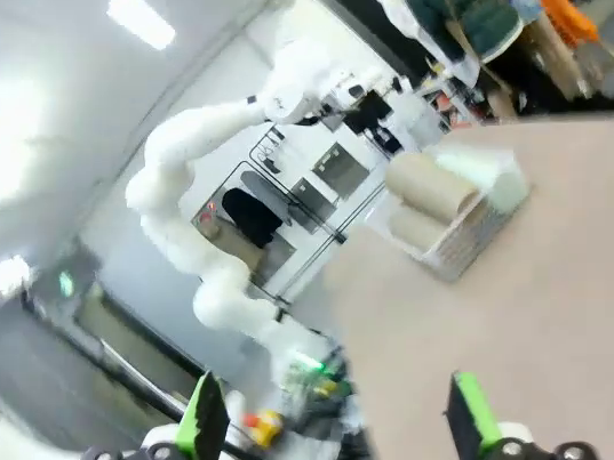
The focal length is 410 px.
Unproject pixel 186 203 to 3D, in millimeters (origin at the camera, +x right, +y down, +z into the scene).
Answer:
(-1234, -279, 4150)

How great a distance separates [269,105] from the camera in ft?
2.588

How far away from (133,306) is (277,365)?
3498 millimetres

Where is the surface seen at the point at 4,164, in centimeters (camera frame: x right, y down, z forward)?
(-189.2, -43.8, 208.4)

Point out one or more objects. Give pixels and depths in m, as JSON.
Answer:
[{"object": "basket", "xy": [473, 227], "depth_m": 0.559}]

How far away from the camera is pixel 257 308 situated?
1.042 m

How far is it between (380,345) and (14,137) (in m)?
2.447

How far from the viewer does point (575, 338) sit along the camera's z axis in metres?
0.325

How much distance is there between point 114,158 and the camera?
3.623m

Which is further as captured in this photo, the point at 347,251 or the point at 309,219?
the point at 309,219

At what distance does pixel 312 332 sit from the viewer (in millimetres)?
1119

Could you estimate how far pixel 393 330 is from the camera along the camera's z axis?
64.2 cm

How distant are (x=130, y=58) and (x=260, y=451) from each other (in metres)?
2.714

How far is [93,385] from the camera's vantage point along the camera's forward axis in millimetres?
3071

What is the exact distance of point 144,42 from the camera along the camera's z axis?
102.56 inches

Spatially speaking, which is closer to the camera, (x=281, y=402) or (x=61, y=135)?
(x=281, y=402)

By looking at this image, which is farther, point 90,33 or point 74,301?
point 74,301

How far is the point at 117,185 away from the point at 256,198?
4.708 feet
